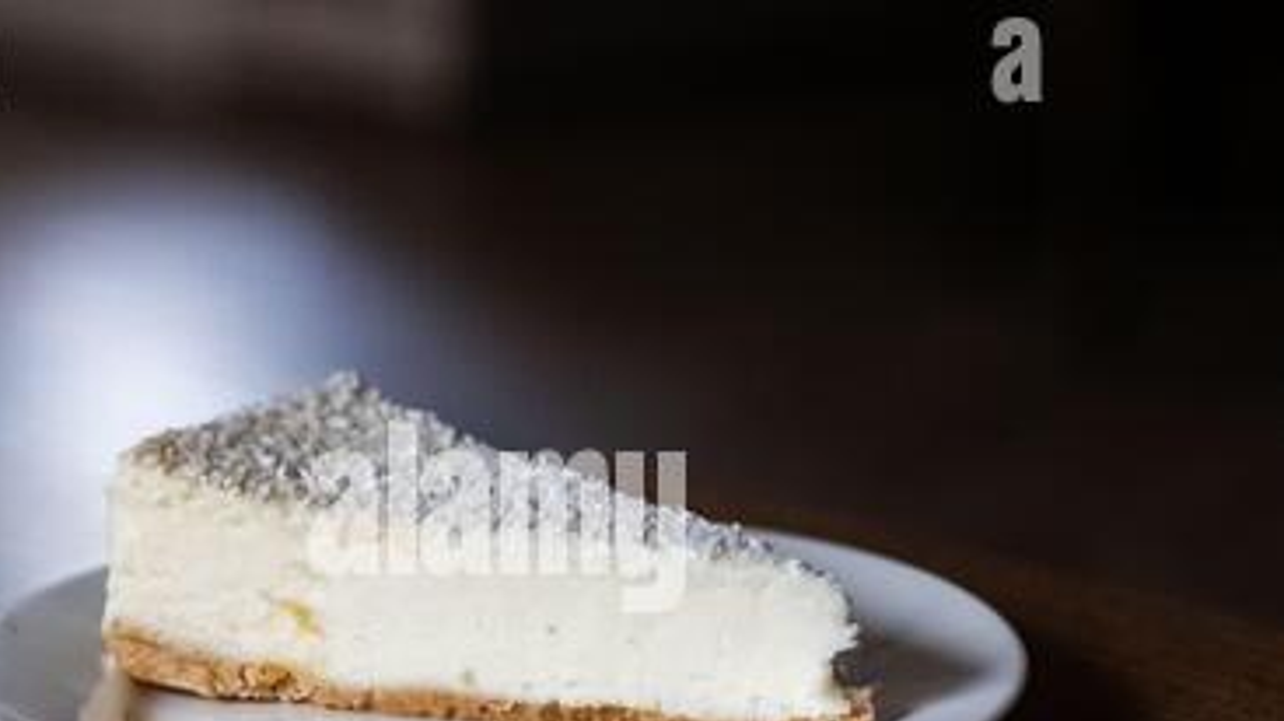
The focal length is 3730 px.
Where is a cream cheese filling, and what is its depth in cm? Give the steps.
Position in the image: (470, 617)
Edges: (113, 561), (834, 673)
Apparent span = √((834 - 113)² + (673 - 561)²) = 730 px
True span ≈ 12.7 cm
Distance from the camera = focal length × true span / apparent span = 3730 × 12.7 / 730 = 64.9 cm
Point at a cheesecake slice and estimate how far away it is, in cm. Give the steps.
Position in the image: (456, 586)
Edges: (113, 516), (862, 691)
Apparent span = √((862 - 113)² + (691 - 516)²) = 769 px
True span ≈ 13.4 cm
Distance from the camera = focal length × true span / apparent span = 3730 × 13.4 / 769 = 65.0 cm
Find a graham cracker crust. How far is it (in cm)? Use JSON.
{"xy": [470, 712], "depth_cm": 64.9}
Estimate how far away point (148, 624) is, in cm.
66.6
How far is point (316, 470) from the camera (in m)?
0.660
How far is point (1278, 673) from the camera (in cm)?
67.3
